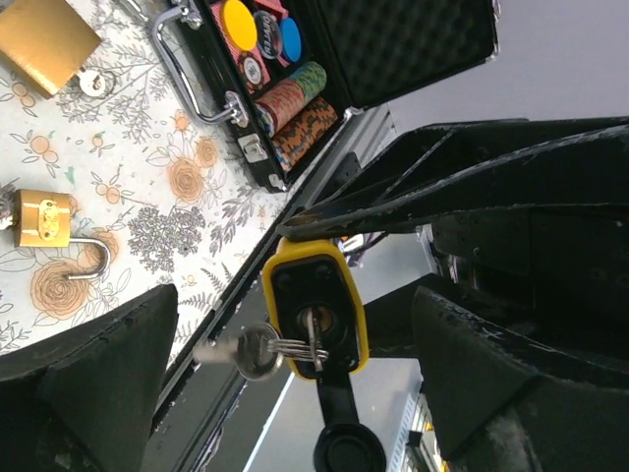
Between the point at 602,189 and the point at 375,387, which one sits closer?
the point at 602,189

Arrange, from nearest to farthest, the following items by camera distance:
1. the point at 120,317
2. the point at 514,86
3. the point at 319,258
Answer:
1. the point at 120,317
2. the point at 319,258
3. the point at 514,86

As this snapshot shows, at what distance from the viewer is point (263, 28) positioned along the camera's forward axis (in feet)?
1.538

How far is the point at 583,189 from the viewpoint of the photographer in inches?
4.85

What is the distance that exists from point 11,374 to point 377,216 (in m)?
0.109

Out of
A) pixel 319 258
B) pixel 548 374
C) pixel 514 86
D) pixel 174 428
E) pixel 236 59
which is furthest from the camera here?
pixel 514 86

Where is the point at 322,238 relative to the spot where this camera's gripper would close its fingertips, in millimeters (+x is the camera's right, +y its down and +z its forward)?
(11, -19, 2)

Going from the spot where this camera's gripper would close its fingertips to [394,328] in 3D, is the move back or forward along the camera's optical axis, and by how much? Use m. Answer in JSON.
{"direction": "forward", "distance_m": 0.020}

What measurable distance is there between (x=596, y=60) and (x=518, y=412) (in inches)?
30.44

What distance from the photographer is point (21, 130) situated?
269 millimetres

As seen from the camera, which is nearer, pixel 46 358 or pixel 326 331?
pixel 46 358

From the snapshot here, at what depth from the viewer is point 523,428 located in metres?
0.075

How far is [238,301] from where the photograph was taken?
1.416 ft

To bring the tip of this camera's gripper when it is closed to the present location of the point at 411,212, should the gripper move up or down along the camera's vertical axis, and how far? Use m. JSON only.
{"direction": "up", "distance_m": 0.028}

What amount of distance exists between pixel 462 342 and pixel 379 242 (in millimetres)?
646

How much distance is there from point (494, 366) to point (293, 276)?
6.8 cm

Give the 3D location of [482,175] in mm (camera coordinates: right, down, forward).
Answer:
(52, -19, 133)

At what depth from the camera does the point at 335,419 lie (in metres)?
0.139

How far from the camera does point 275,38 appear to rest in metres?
0.486

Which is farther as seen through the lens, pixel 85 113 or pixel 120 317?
pixel 85 113

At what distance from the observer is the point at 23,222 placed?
0.255 metres

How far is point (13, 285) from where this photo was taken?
0.844 ft

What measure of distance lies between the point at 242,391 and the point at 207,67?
320mm

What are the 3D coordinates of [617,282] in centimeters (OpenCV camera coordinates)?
(9.9, 1.5, 14.1)

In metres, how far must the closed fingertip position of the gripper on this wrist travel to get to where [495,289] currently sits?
0.097

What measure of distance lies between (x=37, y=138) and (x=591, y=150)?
0.311m

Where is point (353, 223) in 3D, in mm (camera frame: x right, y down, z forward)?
(13, -4, 147)
